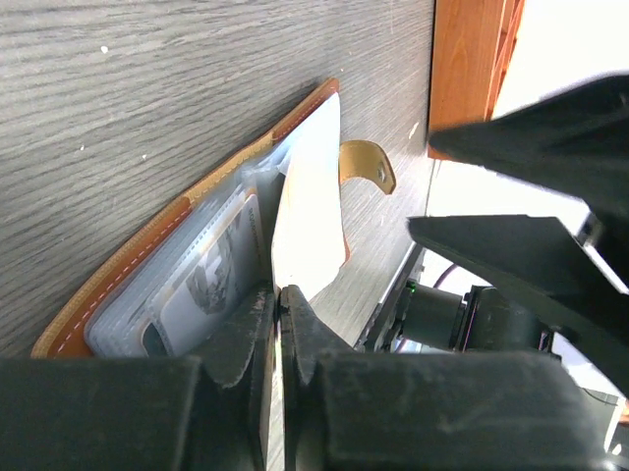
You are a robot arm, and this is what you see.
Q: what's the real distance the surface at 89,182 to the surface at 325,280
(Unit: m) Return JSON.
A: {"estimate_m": 0.144}
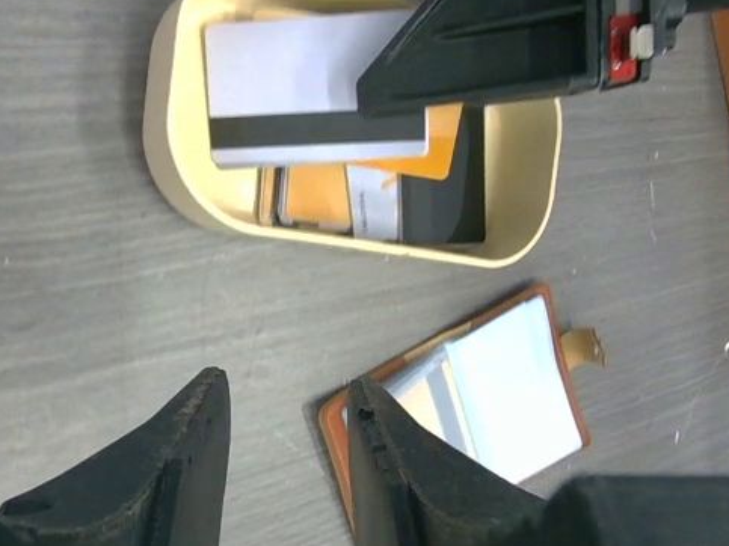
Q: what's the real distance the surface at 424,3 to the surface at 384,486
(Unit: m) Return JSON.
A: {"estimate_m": 0.193}
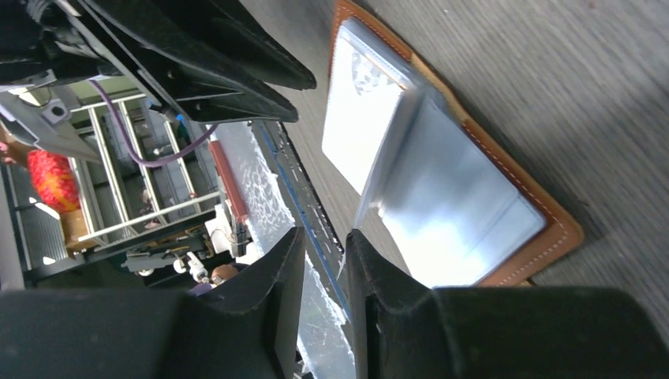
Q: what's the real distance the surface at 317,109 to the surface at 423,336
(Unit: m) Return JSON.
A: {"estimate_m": 0.245}
